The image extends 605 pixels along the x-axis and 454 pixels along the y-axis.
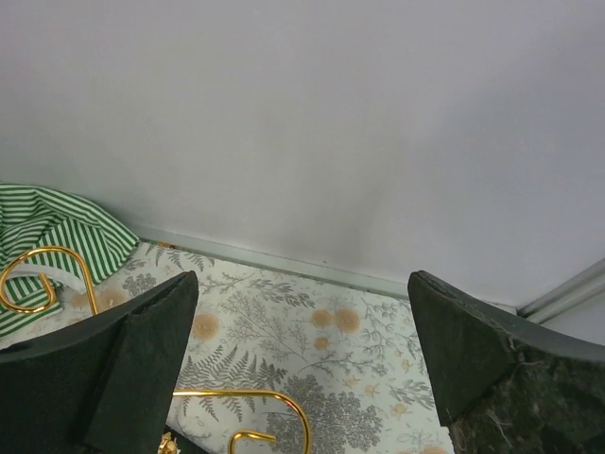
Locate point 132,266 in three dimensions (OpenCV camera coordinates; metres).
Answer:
(-0.274, 0.055, 0.582)

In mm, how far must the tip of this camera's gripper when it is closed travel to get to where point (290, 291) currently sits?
448

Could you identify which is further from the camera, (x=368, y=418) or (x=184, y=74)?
(x=368, y=418)

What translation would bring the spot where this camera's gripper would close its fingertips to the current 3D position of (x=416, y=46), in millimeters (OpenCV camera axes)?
(92, -172, 155)

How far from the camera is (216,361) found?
518mm

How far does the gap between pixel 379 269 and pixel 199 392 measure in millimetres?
328

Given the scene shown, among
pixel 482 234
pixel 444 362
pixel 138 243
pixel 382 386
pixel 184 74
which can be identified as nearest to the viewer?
pixel 444 362

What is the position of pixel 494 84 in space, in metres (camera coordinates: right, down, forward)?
(0.165, -0.128, 0.319)

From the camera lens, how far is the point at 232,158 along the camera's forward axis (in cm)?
45.4

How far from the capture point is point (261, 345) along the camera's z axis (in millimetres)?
538

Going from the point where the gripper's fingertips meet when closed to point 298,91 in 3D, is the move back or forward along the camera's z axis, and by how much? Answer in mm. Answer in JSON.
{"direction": "forward", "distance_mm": 209}

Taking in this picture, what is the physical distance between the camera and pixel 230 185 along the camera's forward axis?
0.498 meters

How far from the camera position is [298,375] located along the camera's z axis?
20.53 inches

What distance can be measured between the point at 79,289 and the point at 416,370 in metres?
0.510

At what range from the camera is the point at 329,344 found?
550 mm

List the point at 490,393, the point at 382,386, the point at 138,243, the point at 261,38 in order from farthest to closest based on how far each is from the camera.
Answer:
the point at 138,243 > the point at 382,386 > the point at 261,38 > the point at 490,393

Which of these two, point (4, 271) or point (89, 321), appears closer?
point (89, 321)

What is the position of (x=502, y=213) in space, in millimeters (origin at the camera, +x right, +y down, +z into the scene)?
(240, -22, 450)

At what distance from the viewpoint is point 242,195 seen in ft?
1.680

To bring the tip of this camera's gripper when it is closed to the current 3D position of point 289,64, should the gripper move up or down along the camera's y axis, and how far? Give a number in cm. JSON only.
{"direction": "up", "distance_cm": 17.1}

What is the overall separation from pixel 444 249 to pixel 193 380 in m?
0.397

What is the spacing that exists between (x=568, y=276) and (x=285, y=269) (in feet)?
1.395

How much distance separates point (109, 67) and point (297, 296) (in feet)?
1.286

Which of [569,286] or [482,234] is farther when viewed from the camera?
[569,286]

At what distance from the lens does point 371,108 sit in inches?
14.20

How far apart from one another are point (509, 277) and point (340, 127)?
0.377 meters

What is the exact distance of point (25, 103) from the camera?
436mm
